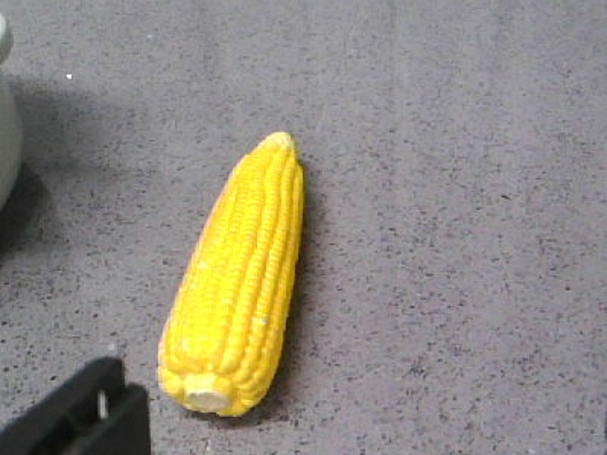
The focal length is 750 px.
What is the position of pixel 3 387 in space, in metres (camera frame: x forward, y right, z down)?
(0.358, -0.135, 0.072)

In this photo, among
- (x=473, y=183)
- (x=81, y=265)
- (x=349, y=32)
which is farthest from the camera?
(x=349, y=32)

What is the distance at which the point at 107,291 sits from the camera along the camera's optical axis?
1.303ft

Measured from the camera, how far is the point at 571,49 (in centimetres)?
54.6

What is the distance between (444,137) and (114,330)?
0.768 feet

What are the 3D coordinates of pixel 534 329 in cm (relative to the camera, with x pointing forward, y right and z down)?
(35.7, 11.2, 4.9)

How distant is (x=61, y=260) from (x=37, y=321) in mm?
42

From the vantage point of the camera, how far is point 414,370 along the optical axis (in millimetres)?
346

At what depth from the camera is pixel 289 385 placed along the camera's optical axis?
34.6 centimetres

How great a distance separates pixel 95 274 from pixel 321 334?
0.420 ft

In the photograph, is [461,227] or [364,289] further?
[461,227]

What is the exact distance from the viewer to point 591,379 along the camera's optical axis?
1.097ft

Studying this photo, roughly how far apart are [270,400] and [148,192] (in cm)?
17.0

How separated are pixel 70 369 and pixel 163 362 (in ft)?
0.226

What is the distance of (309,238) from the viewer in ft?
1.367

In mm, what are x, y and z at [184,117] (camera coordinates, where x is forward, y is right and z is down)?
(511, -80, -74)

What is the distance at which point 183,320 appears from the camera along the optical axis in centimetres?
32.0

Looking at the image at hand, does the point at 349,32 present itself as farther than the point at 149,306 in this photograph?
Yes

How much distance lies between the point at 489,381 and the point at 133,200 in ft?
0.763

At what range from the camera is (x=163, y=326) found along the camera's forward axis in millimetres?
378

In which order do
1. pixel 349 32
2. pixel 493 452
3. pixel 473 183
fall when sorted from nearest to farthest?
1. pixel 493 452
2. pixel 473 183
3. pixel 349 32

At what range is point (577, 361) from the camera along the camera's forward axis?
342 millimetres

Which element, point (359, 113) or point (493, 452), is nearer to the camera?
point (493, 452)
